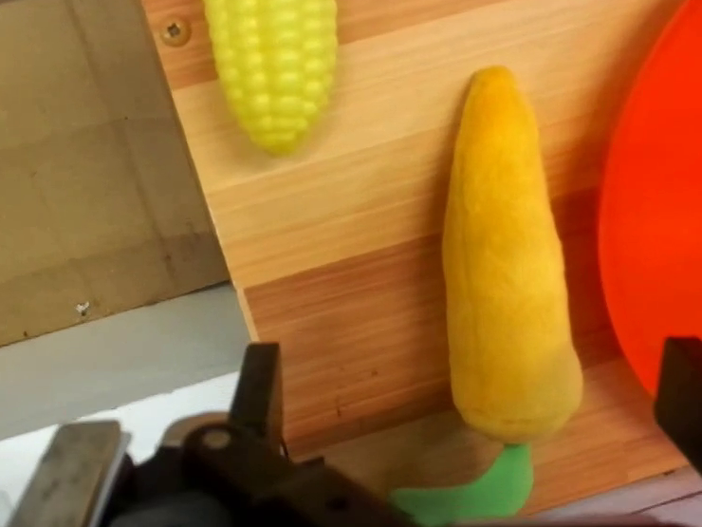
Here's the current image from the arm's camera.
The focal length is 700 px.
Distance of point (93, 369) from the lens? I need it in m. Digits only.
0.257
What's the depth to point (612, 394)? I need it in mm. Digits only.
237
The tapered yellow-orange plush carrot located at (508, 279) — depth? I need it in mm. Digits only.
191
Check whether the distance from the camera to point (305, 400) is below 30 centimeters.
Yes.
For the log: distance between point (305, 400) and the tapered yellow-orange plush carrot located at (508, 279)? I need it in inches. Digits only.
3.0
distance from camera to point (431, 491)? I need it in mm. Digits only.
228
